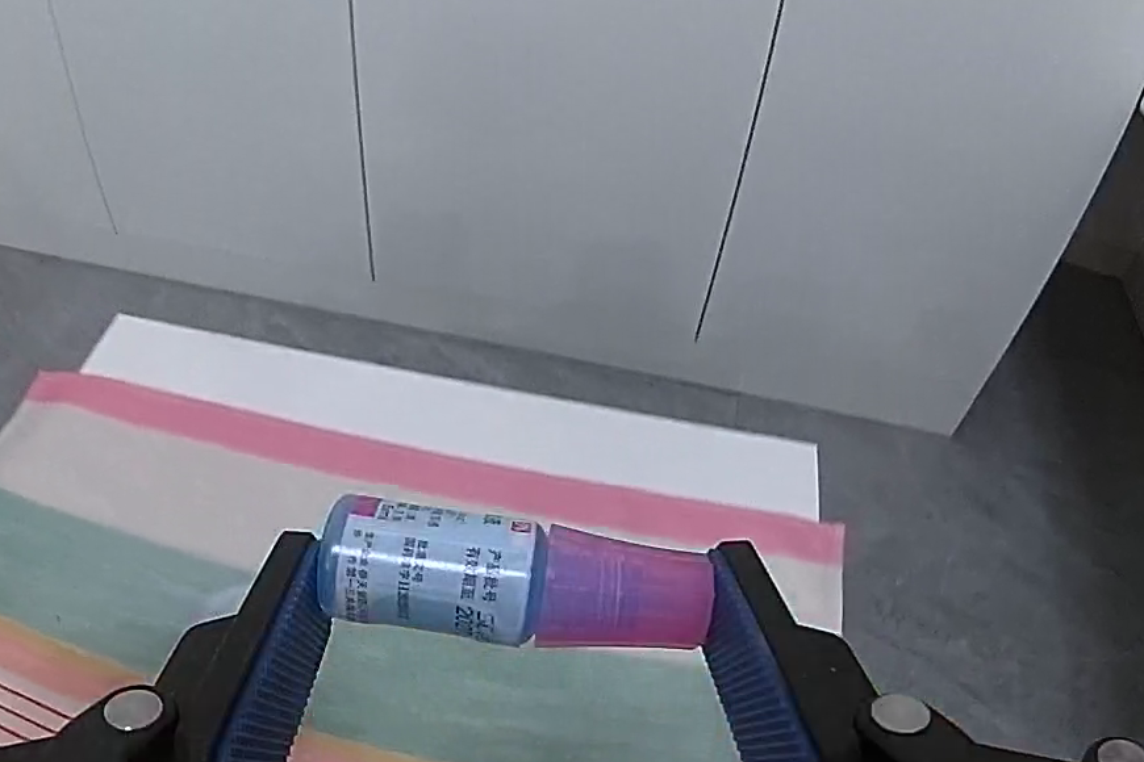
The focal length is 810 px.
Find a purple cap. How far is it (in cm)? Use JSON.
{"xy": [609, 594], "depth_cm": 10.6}
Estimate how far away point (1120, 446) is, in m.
1.100
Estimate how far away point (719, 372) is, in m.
1.140
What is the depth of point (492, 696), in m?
0.416
